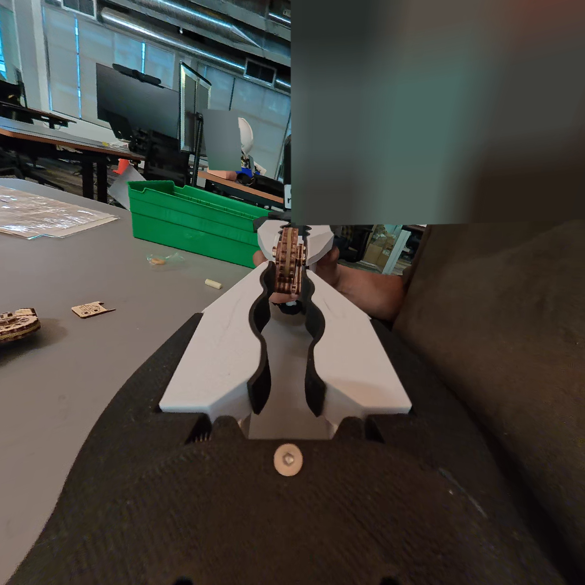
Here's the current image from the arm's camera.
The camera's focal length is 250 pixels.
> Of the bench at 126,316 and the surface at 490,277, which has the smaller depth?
The surface at 490,277.
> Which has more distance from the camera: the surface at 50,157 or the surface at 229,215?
The surface at 50,157.
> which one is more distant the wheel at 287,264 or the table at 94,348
The table.
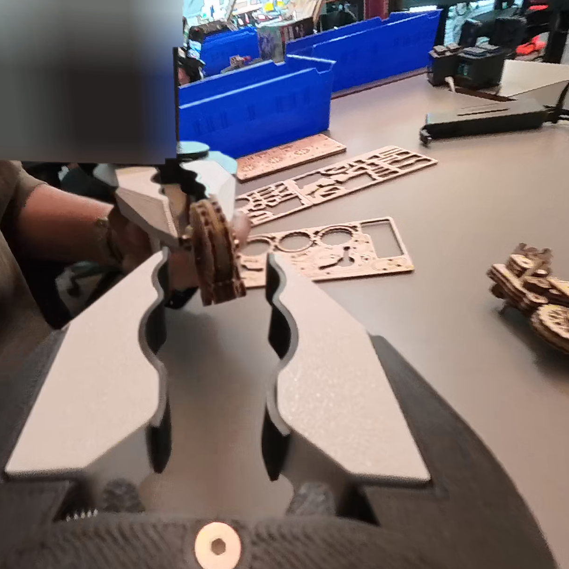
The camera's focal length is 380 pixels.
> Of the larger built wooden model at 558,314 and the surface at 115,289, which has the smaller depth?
The surface at 115,289.
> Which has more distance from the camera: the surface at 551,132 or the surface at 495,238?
The surface at 551,132.
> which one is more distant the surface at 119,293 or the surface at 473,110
The surface at 473,110.
